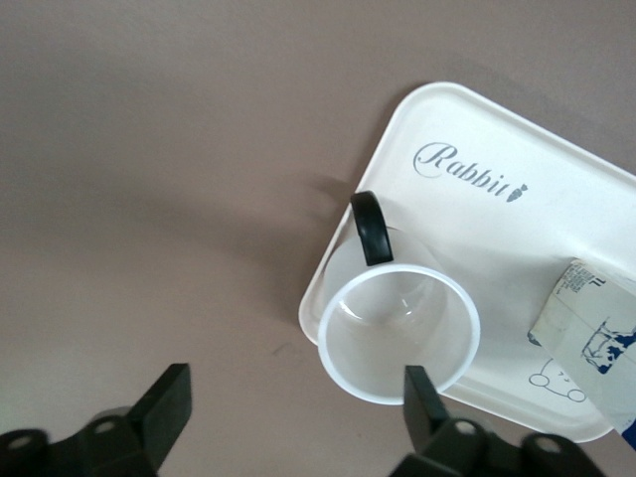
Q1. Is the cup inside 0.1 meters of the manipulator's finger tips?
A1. no

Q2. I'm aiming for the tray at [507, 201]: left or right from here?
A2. right

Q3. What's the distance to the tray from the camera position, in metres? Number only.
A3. 0.285

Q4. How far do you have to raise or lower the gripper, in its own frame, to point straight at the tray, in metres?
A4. up 0.082

